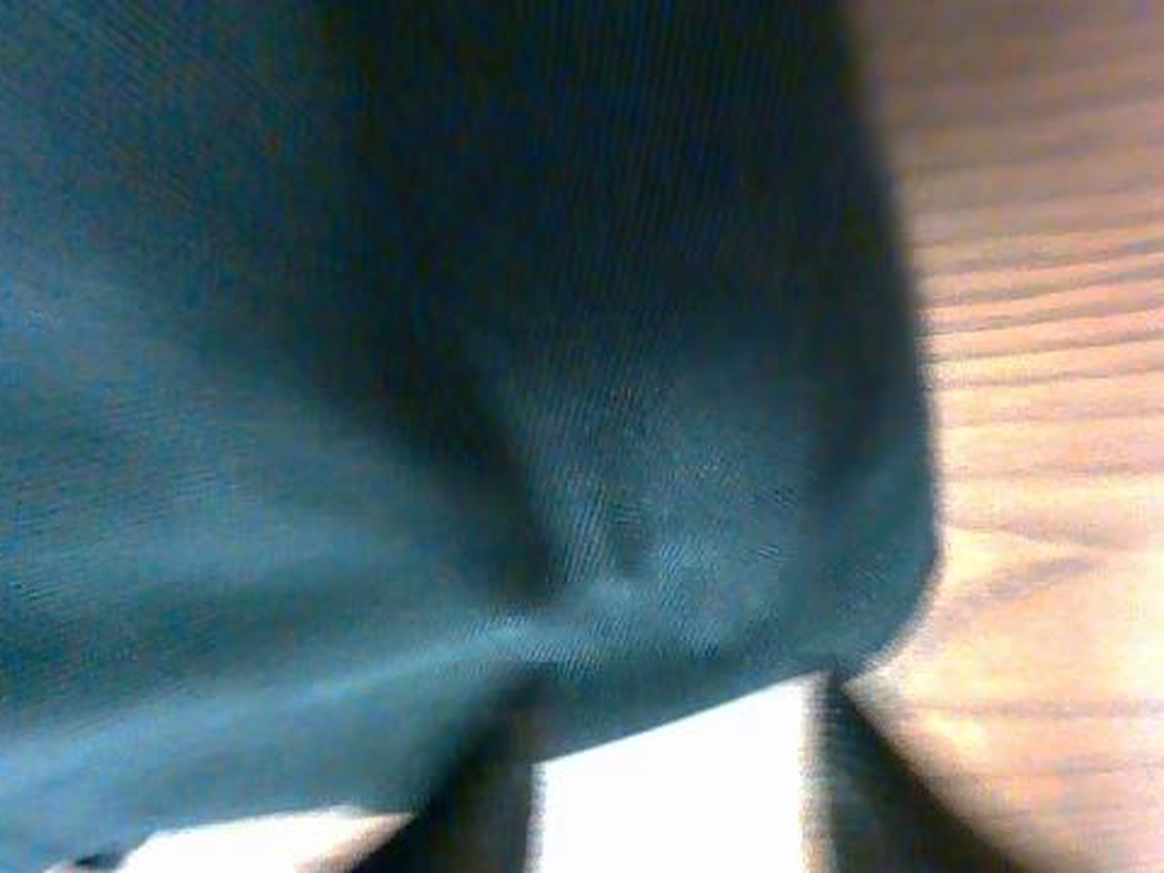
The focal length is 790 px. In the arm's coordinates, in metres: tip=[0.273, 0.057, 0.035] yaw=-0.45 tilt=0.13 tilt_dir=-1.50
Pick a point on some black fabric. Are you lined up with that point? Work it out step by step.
Black fabric: at (415, 398)
Where the gripper would land: (657, 501)
Offset right in the picture ≈ -0.037 m
Offset up in the picture ≈ 0.020 m
Picture right, in the arm's axes = (cos(yaw), sin(yaw)) = (cos(-0.45), sin(-0.45)) = (0.900, -0.435)
Picture up, in the arm's axes = (-sin(yaw), cos(yaw)) = (0.435, 0.900)
Move = offset right × picture right + offset up × picture up = -0.037 × (0.900, -0.435) + 0.020 × (0.435, 0.900) = (-0.025, 0.034) m
Target = tip + move = (0.273, 0.057) + (-0.025, 0.034) = (0.248, 0.091) m
Length of the move = √((-0.025)² + 0.034²) = 0.042 m
Lined up (within 0.02 m)? 0.042 ≥ 0.02, so no
